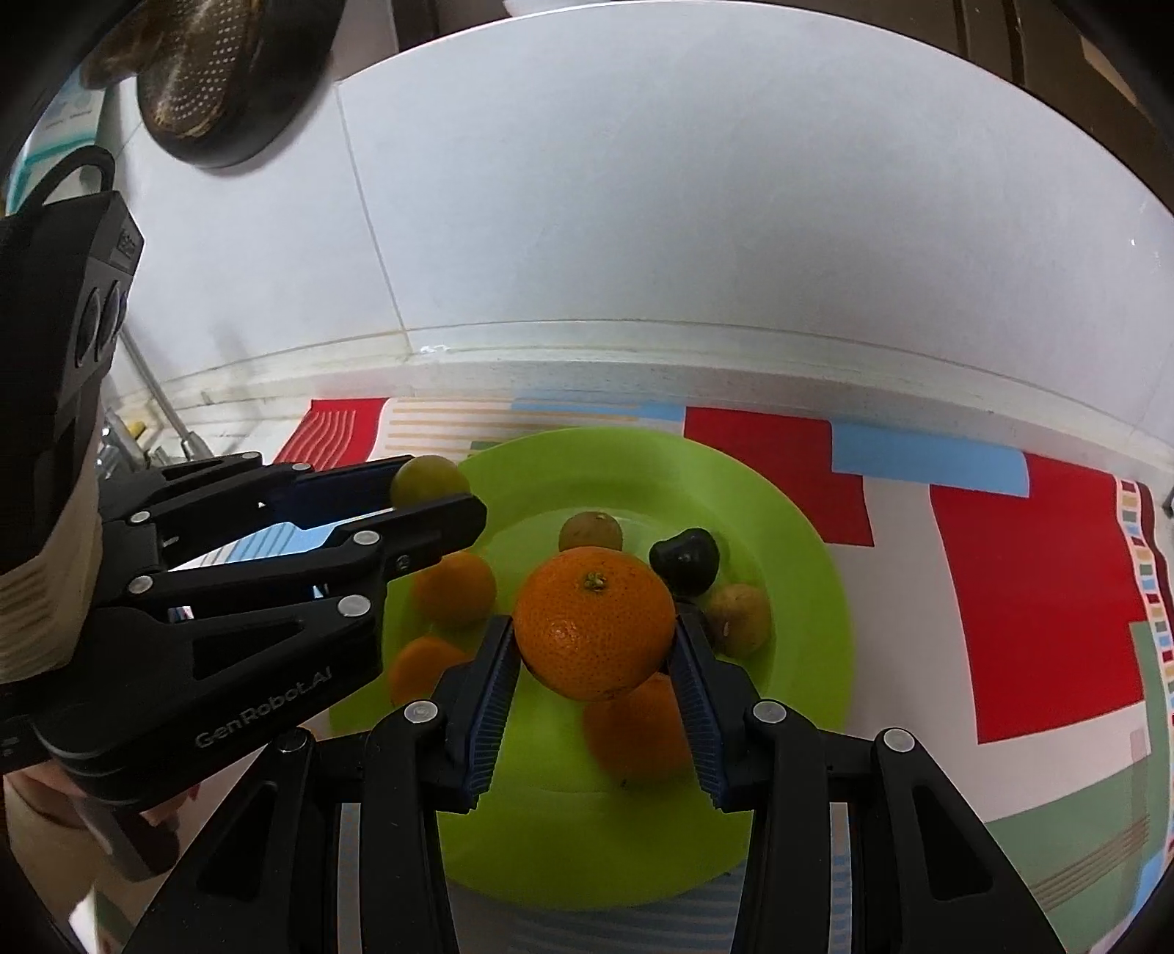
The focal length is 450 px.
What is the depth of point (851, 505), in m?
0.214
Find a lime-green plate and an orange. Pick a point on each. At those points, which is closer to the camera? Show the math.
Lime-green plate: pixel (556, 836), depth ≈ 12.2 cm
Orange: pixel (593, 614), depth ≈ 10.0 cm
Compare the depths: 10.0 < 12.2
Answer: orange
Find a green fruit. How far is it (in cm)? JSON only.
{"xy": [425, 478], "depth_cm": 14.7}
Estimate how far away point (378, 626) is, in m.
0.084
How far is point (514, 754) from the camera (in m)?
0.150
